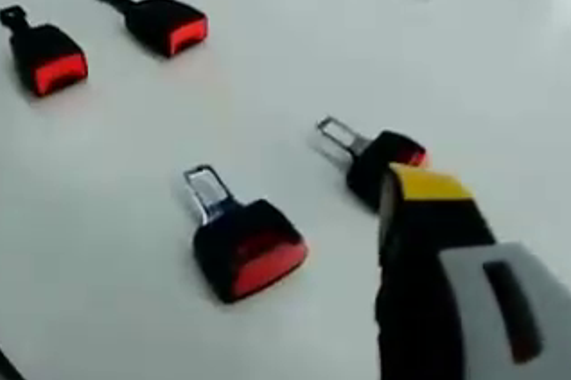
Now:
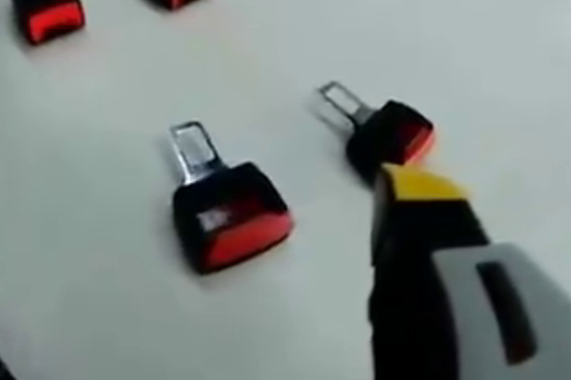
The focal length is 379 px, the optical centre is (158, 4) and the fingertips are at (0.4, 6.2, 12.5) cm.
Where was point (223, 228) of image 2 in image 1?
[244, 260]
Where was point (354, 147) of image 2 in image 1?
[354, 176]
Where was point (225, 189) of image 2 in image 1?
[242, 225]
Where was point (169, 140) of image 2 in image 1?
[184, 185]
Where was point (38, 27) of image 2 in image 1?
[44, 79]
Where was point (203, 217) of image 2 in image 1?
[225, 252]
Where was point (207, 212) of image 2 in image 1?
[228, 247]
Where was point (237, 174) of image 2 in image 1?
[252, 211]
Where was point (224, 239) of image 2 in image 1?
[246, 270]
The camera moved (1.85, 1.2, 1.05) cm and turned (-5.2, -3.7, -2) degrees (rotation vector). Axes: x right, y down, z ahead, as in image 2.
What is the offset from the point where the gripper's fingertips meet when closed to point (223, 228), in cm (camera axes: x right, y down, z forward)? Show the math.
Match in image 1: (244, 260)
Lens distortion: too large to triangulate
Depth by eye ~ 14.6 cm
Right of the camera ~ 2.9 cm
Down from the camera ~ 10.0 cm
From the fingertips = (right, down, depth) - fingertips = (2.9, 10.0, 14.6) - (0.4, 6.2, 12.5) = (2.5, 3.8, 2.1) cm
Would closing now pinch that exact spot? no
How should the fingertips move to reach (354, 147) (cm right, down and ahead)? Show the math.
Match in image 1: (354, 176)
Lens distortion: too large to triangulate
Depth by eye ~ 19.4 cm
Right of the camera ~ 11.8 cm
Down from the camera ~ 8.6 cm
From the fingertips = (right, down, depth) - fingertips = (11.8, 8.6, 19.4) - (0.4, 6.2, 12.5) = (11.4, 2.4, 6.9) cm
Would closing now pinch that exact spot? no
